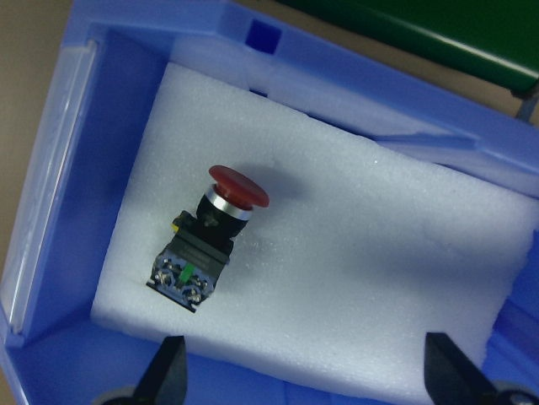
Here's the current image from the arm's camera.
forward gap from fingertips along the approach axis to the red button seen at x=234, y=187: 5 centimeters
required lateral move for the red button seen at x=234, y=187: left
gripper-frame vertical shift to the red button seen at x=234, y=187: up 6 centimeters
